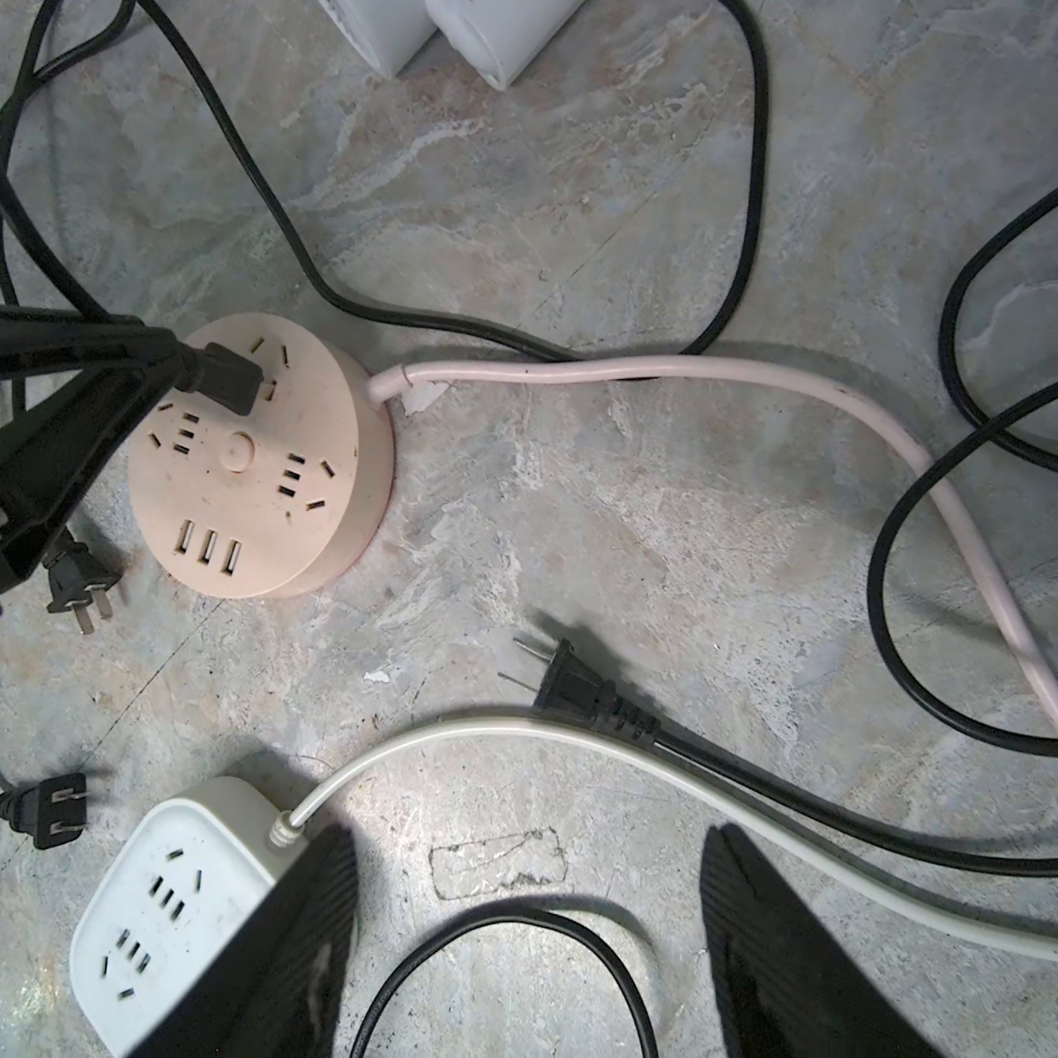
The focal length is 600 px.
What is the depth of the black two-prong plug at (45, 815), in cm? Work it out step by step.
Physical size ≈ 2.7 cm
Edge pixels: (36, 786), (56, 846)
Apparent size = √((56 - 36)² + (846 - 786)²) = 63 px
Distance = focal length × physical size / apparent size = 600 × 2.7 / 63 = 25.7 cm
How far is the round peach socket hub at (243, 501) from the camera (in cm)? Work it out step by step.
Physical size ≈ 10.6 cm
Edge pixels: (194, 589), (331, 347)
Apparent size = √((331 - 194)² + (589 - 347)²) = 278 px
Distance = focal length × physical size / apparent size = 600 × 10.6 / 278 = 22.9 cm
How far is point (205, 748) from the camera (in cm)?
26.7
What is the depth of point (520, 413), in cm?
24.3
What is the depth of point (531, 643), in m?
0.24
